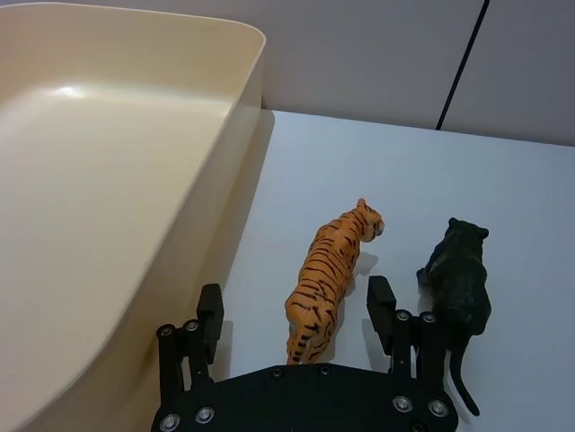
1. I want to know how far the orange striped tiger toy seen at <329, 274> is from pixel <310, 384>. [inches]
Straight line: 2.6 inches.
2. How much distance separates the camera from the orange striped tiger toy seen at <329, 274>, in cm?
Roughly 17.0 centimetres from the viewpoint.
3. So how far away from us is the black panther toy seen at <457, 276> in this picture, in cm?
It's about 16.5 centimetres away.
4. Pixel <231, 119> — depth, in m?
Around 0.202 metres.
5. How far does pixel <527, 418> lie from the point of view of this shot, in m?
Somewhere near 0.174 metres.
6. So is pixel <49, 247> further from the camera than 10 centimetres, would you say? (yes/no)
Yes.
